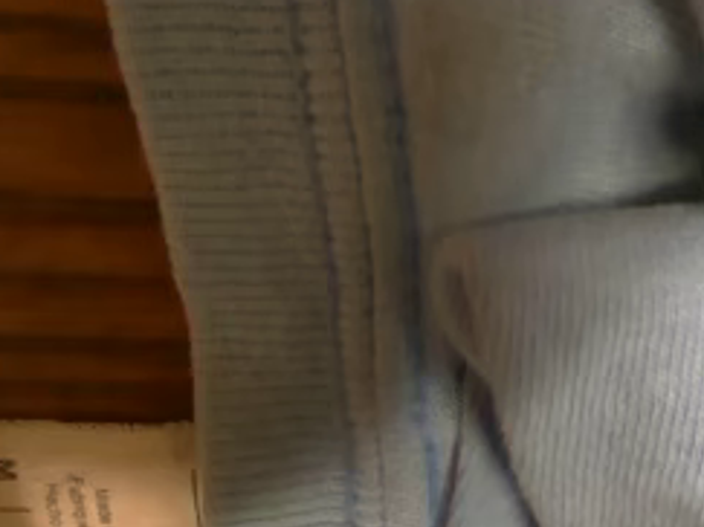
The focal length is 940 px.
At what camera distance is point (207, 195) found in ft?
0.276

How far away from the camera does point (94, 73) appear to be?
0.085 metres

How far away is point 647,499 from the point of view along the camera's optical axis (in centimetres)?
7.7

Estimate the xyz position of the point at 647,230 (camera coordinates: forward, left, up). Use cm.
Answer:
(7.6, -2.4, 0.3)

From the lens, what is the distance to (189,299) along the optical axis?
8.7cm

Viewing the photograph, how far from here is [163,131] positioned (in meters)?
0.084

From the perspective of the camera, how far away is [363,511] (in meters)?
0.087

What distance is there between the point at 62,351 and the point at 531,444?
44 mm

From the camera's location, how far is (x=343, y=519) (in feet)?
0.288

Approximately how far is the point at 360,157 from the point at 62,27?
26 mm

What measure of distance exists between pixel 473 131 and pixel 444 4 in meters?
0.010

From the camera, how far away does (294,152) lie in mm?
82

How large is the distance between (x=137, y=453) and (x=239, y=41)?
0.039m

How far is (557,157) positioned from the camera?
7.9 centimetres

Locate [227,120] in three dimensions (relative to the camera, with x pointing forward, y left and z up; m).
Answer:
(0.082, 0.010, 0.012)

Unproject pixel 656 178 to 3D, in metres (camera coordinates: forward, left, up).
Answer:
(0.079, -0.026, 0.007)
